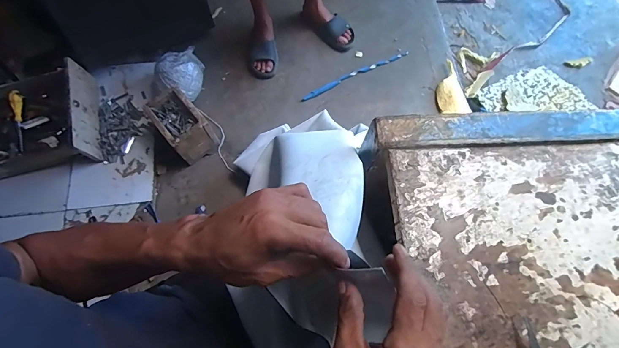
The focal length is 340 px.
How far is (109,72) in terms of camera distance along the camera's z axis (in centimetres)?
132.3

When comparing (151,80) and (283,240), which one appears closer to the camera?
(283,240)

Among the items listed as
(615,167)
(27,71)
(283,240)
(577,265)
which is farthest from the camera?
(27,71)

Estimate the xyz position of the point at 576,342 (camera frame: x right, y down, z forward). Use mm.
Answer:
(317, 200, 401)

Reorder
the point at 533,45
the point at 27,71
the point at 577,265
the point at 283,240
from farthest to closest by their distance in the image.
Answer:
1. the point at 533,45
2. the point at 27,71
3. the point at 577,265
4. the point at 283,240

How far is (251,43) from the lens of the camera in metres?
1.323

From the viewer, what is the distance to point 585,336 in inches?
15.94

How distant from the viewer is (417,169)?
472mm

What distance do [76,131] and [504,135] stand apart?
121.2cm

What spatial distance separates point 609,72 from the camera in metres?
1.527

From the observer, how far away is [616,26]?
65.02 inches

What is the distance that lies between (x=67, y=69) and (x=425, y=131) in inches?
47.28

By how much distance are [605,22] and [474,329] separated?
2000 millimetres

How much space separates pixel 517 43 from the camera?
62.46 inches

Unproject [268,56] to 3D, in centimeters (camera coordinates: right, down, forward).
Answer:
(-16.2, -46.3, 133.0)

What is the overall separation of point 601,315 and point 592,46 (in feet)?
5.599

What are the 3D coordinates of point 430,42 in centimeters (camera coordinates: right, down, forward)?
(51.0, -55.6, 142.5)

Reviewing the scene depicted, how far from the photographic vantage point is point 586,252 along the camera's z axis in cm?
44.2

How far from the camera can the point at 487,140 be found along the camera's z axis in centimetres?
48.6

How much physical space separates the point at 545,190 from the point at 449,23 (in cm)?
141.3

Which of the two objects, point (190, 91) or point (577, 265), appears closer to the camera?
point (577, 265)

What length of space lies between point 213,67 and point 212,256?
121.7 centimetres

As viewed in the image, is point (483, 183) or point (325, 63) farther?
point (325, 63)
